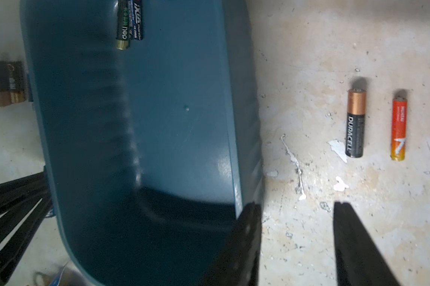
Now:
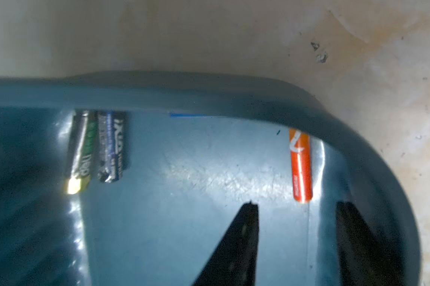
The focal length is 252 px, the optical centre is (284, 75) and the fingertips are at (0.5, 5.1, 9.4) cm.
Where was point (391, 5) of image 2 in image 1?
out of view
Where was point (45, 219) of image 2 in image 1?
[109, 65]
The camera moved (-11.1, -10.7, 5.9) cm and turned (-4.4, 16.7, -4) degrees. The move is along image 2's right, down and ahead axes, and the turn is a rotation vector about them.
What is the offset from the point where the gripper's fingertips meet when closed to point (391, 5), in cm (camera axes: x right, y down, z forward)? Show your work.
Match in image 1: out of view, so can't triangulate
Depth: about 11.9 cm
Right of the camera: about 5.0 cm
Down from the camera: about -3.1 cm
From the fingertips = (right, down, depth) - fingertips = (5.0, -3.1, 11.9) - (0.5, 5.1, 9.4) = (4.5, -8.2, 2.5) cm
Between the fingers? no
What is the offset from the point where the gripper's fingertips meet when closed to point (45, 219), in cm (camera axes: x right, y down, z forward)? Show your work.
Match in image 1: (109, 65)
Lens distortion: small
Without the rotation = (109, 65) rotated by (4.4, -16.7, 4) degrees = (-33, 20)
Parallax in y = 20 - 219 = -199 px
Pixels from centre = 20 - 75 = -55 px
Depth = (focal length * move down - pixels from centre * move ahead) / parallax = (252 * (-10.7) - (-55) * 5.9) / (-199) = (-2696.4 - (-324.5)) / (-199) = -2371.9 / (-199) = 11.9 cm
Right of the camera: about -11.4 cm
Down from the camera: about 6.3 cm
From the fingertips = (right, down, depth) - fingertips = (-11.4, 6.3, 11.9) - (0.5, 5.1, 9.4) = (-11.9, 1.2, 2.5) cm
Between the fingers? no
